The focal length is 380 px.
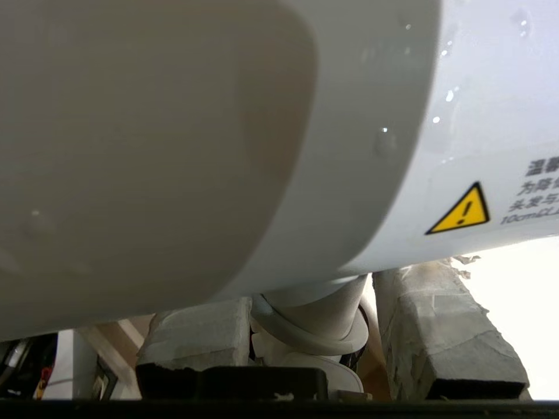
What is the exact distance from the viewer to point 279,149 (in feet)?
0.177

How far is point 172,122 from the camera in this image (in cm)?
5.0

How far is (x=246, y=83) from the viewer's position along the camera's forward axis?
5.0cm

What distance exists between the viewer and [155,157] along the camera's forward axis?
5.0 centimetres

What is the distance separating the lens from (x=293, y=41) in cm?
4.9

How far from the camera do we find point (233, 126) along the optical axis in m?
0.052

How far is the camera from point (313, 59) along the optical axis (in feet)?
0.163

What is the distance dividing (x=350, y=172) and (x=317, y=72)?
15mm

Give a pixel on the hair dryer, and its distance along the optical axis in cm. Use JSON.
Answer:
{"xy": [380, 116], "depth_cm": 5.5}

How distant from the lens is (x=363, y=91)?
0.053 metres

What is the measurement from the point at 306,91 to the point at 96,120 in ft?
0.090

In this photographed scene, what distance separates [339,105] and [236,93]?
1.5 centimetres

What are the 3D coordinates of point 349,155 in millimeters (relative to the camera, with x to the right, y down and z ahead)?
(10, -8, 56)

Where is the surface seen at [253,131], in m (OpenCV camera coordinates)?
(-0.004, -0.011, 0.053)
